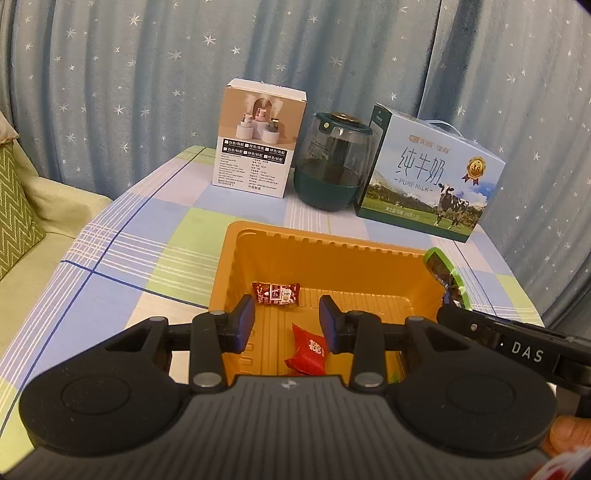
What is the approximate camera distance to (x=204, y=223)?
0.395m

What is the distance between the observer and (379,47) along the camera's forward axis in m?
0.485

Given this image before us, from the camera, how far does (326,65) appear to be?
598 millimetres

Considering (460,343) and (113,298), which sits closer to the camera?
(460,343)

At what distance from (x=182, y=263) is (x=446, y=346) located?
308 mm

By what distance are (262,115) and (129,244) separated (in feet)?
0.934

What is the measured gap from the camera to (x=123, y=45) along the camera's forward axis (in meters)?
0.504

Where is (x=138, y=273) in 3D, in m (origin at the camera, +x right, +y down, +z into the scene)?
(-0.179, 0.047, 0.292)

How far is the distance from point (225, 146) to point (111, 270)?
27.9 cm

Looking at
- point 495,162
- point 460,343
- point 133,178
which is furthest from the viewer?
point 133,178

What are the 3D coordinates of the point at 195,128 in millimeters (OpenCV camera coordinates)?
(-248, -281, 667)

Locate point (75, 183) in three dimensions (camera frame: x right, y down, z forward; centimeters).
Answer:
(-78.9, -18.7, 78.3)

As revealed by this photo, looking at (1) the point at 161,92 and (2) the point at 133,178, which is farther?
(2) the point at 133,178

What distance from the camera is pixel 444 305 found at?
0.188m

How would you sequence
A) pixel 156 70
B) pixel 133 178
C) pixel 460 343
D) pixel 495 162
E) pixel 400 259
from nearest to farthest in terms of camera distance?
pixel 460 343, pixel 400 259, pixel 495 162, pixel 156 70, pixel 133 178

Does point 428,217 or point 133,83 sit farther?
point 133,83

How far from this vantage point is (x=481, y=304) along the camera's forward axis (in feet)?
1.223

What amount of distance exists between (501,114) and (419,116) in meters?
0.285

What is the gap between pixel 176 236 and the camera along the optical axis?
35.9cm

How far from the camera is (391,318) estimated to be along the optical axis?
0.318m

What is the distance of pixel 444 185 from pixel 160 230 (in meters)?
0.498

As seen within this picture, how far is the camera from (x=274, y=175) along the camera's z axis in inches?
18.96

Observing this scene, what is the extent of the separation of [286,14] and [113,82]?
49.5cm
